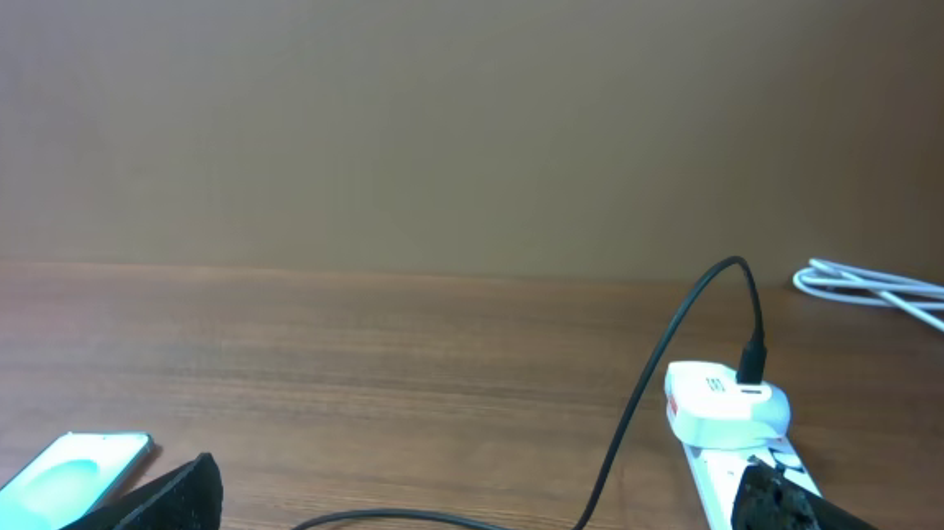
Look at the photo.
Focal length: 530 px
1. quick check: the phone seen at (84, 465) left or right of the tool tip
Left, that's it.
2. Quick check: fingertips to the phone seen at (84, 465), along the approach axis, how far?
I'd say 19.4 centimetres.
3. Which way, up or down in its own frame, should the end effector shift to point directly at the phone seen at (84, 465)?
Shift down.
